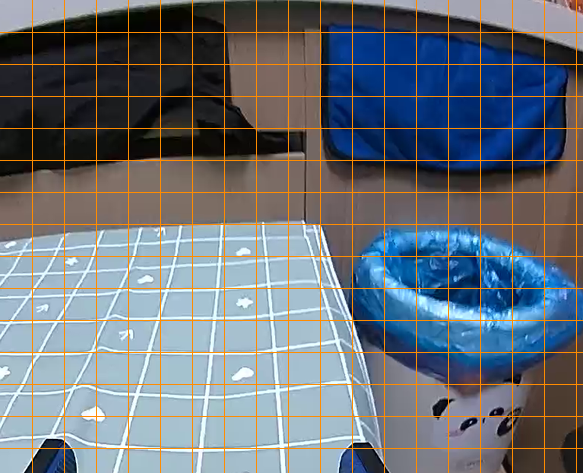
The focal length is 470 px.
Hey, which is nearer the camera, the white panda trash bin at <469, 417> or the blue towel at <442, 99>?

white panda trash bin

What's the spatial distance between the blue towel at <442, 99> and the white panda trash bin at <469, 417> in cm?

36.6

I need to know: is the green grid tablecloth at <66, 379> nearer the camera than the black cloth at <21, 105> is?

Yes

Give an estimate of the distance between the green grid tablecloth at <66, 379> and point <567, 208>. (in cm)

69.1

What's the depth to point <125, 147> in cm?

53.9

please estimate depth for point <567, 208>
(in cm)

62.9

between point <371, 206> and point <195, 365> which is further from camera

point <371, 206>

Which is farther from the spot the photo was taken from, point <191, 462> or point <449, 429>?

point <449, 429>

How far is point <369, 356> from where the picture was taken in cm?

50.0

